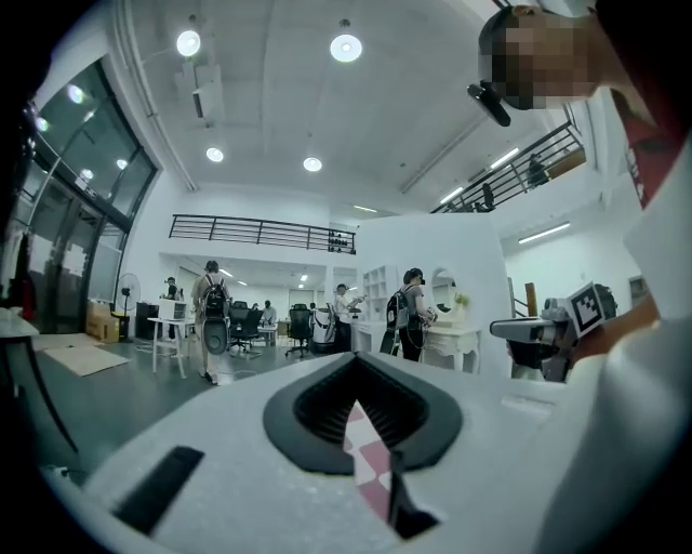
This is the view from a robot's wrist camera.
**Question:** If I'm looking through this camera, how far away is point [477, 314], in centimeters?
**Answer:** 161.7

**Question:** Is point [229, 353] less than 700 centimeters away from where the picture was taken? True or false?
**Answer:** True.

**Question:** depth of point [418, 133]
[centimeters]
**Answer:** 398.8

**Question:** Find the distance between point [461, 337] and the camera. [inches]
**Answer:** 55.6

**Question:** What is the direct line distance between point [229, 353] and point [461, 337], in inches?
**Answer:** 165.0

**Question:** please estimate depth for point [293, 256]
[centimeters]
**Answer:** 470.0

